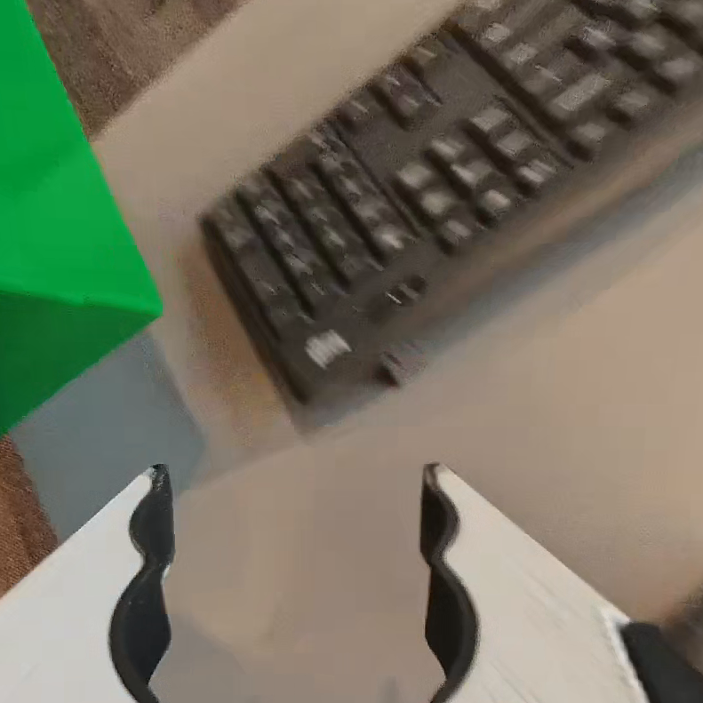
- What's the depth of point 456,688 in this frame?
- 0.081 metres.
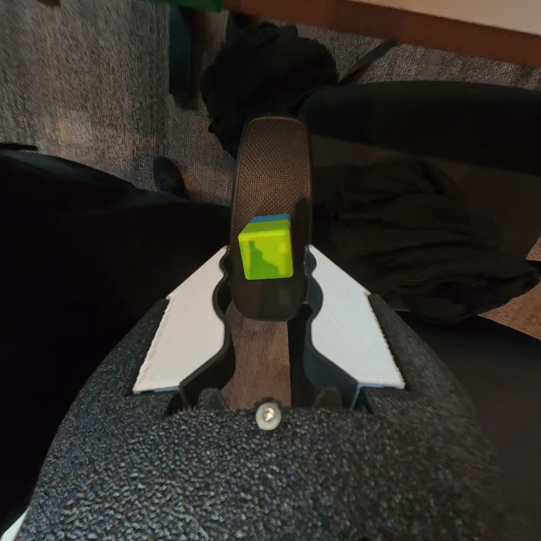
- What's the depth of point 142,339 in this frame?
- 0.074 metres.
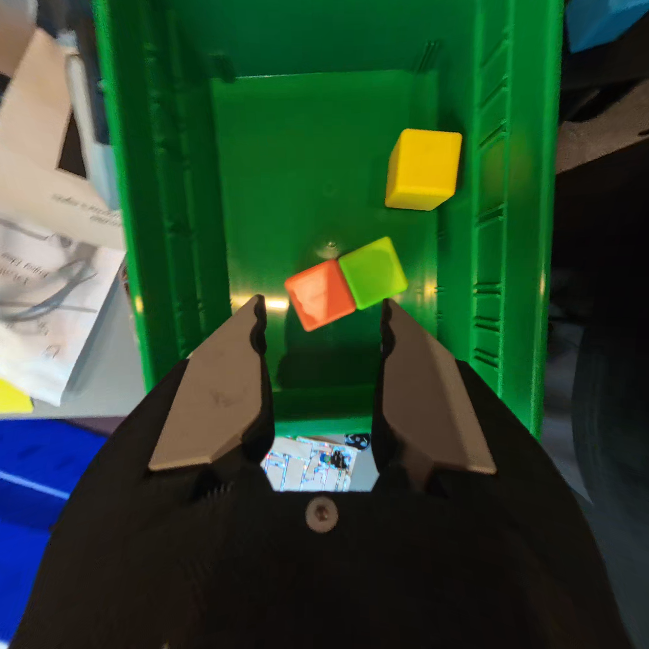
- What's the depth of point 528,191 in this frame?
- 0.145 metres.
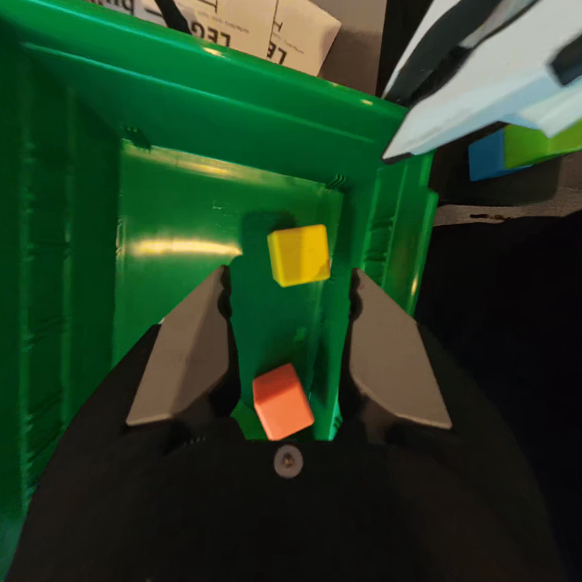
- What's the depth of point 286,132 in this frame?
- 0.150 metres.
